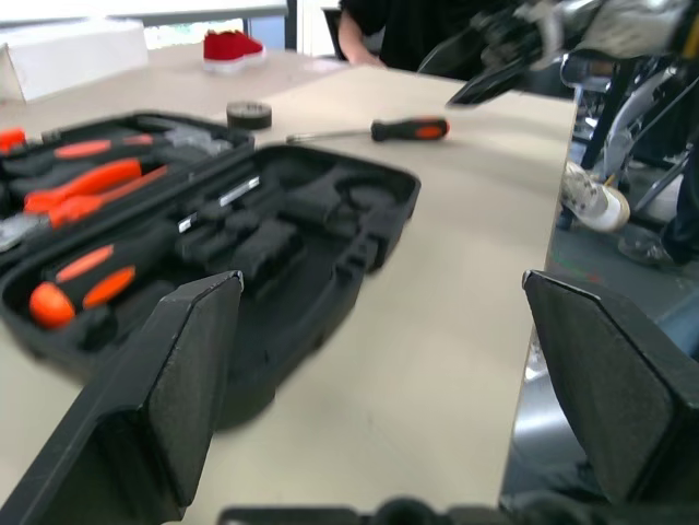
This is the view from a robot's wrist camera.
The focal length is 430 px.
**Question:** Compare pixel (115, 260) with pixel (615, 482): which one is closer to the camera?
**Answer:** pixel (615, 482)

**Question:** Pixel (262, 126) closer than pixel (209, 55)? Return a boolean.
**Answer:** True

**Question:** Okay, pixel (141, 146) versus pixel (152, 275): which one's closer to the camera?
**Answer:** pixel (152, 275)

